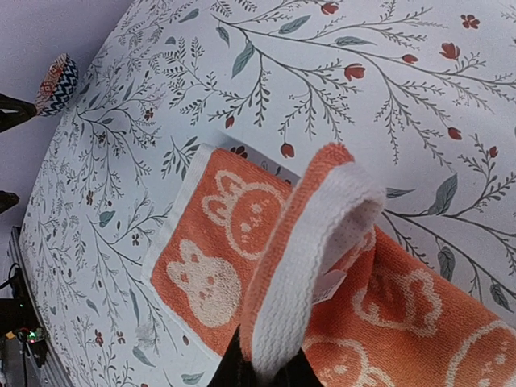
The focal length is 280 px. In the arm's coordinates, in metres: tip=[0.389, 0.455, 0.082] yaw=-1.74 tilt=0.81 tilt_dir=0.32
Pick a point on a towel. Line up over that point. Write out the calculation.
Towel: at (278, 238)
Spot straight below the gripper: (314, 303)
Offset right in the image: about 0.015 m, ignoring height (the point only appears left of the landing spot because of the viewpoint)
Offset up in the image: about 0.034 m
Image right, in the arm's axes = (cos(yaw), sin(yaw)) = (cos(-1.74), sin(-1.74)) = (-0.168, -0.986)
Image up, in the arm's axes = (-sin(yaw), cos(yaw)) = (0.986, -0.168)
Move = offset right * image right + offset up * image up = 0.015 * (-0.168, -0.986) + 0.034 * (0.986, -0.168) = (0.031, -0.021) m
New position = tip + move = (0.389, 0.455) + (0.031, -0.021) = (0.420, 0.434) m
Distance to move = sqrt(0.031^2 + (-0.021)^2) = 0.037 m
Lined up before the move (within 0.02 m)? 0.037 >= 0.02, so no
